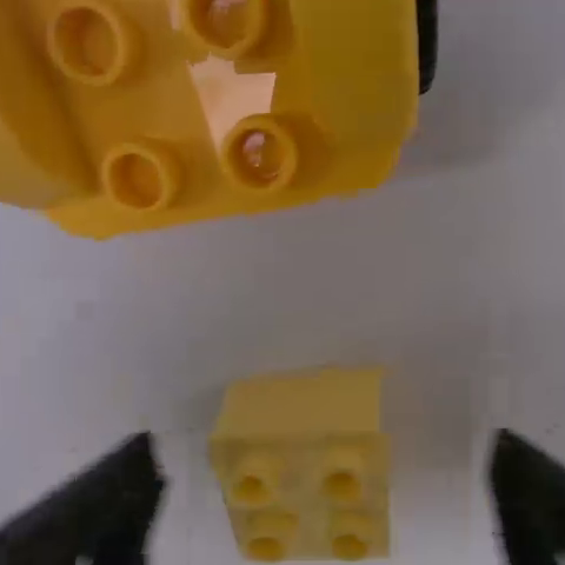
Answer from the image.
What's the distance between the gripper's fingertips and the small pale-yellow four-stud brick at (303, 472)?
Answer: 1.4 centimeters
